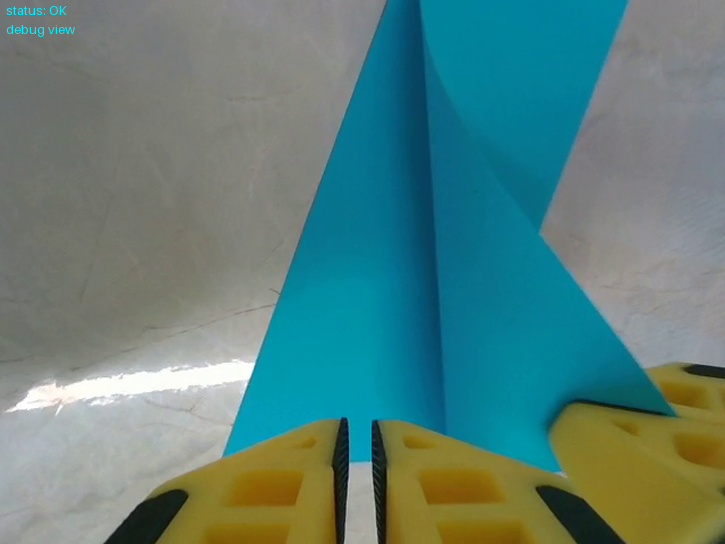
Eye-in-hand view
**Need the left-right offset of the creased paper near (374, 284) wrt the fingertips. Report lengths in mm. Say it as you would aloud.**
five millimetres right

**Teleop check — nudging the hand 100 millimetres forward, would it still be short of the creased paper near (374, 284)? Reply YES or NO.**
NO

